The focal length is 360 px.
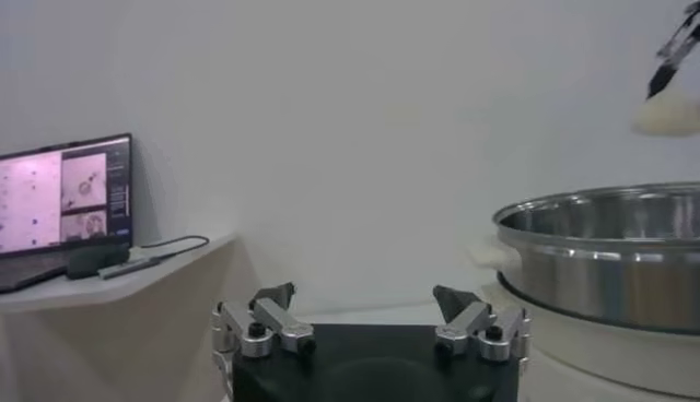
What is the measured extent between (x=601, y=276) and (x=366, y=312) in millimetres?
505

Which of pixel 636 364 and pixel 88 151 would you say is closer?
pixel 636 364

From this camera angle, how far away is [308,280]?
31.01 inches

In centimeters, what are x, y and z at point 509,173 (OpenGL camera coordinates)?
(31.1, 5.8, -70.8)

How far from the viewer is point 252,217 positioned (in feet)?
2.593

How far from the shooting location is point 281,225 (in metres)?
0.783

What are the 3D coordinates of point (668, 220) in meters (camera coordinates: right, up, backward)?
(0.421, -0.023, -0.472)

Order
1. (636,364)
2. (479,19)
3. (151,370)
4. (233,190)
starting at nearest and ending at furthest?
(636,364) < (479,19) < (233,190) < (151,370)

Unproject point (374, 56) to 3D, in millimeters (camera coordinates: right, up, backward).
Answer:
(46, 294, -722)

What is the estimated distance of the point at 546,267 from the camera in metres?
0.342

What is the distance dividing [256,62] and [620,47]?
2.315 feet

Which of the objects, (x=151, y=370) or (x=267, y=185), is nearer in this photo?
(x=267, y=185)

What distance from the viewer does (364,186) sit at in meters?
0.750

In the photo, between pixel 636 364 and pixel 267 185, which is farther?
pixel 267 185

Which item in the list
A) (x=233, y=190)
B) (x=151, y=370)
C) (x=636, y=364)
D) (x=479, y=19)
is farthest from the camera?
(x=151, y=370)

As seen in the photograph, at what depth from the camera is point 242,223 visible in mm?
795

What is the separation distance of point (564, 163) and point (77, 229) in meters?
1.022

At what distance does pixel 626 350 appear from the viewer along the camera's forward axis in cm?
30.3

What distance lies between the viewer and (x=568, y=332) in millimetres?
339

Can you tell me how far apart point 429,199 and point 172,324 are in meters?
0.662

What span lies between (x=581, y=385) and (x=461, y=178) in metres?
0.441

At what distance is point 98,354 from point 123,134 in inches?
21.42

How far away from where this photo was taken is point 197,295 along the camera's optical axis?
32.57 inches
